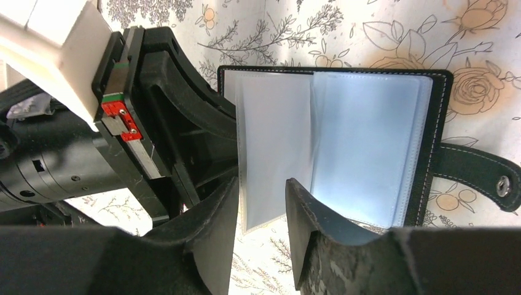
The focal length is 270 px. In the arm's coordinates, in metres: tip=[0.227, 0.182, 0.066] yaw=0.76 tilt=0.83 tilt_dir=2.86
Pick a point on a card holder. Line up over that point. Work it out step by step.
Card holder: pixel (386, 206)
Going straight down, the gripper lands at: (269, 178)
Offset right in the picture: about 0.061 m
Offset up in the picture: about -0.025 m
Picture right, in the arm's axes = (cos(yaw), sin(yaw)) = (cos(0.76), sin(0.76)) = (0.725, 0.689)
Picture up, in the arm's axes = (-sin(yaw), cos(yaw)) = (-0.689, 0.725)
Move = offset right * picture right + offset up * picture up = 0.061 * (0.725, 0.689) + (-0.025) * (-0.689, 0.725) = (0.061, 0.024) m
Goal = tip + move = (0.227, 0.182) + (0.061, 0.024) = (0.288, 0.206) m
Distance to move = sqrt(0.061^2 + 0.024^2) = 0.066 m
Lined up before moving (within 0.02 m)? 0.066 >= 0.02, so no
